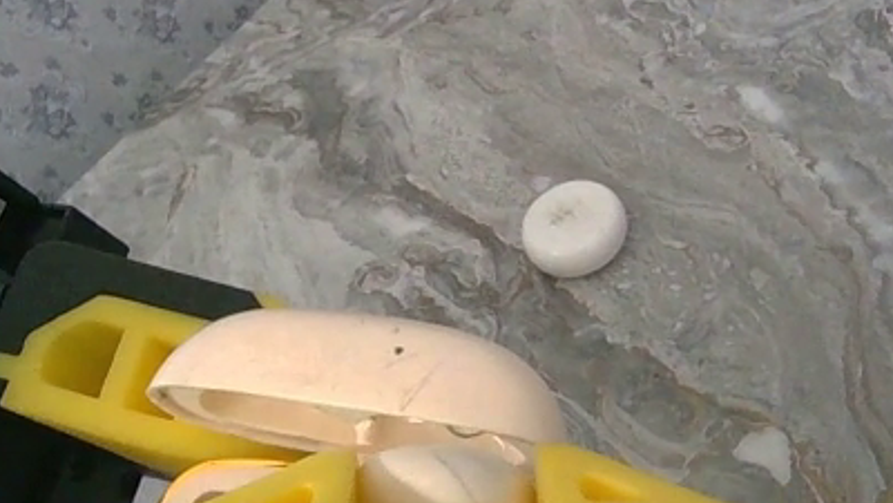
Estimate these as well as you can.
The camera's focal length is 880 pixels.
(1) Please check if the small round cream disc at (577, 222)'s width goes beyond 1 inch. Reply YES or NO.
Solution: YES
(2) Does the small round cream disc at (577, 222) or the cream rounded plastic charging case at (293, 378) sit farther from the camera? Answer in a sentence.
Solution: Between the small round cream disc at (577, 222) and the cream rounded plastic charging case at (293, 378), the more distant from the lens is the small round cream disc.
